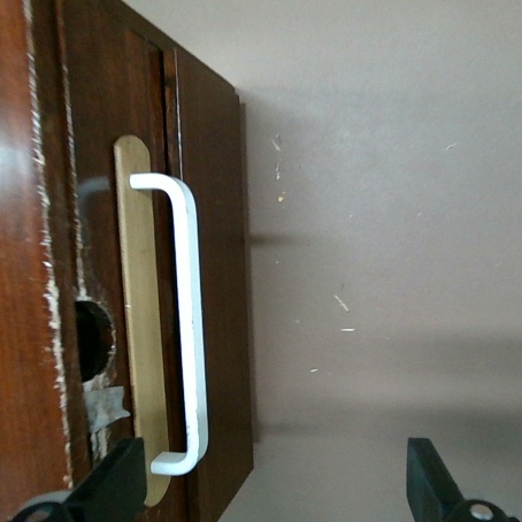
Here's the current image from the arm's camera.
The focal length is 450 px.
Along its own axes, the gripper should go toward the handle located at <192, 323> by 49 mm left and 34 mm up.
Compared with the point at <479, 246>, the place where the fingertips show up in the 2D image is lower.
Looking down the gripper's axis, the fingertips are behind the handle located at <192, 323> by 73 mm.
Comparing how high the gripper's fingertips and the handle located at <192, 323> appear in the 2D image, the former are lower.
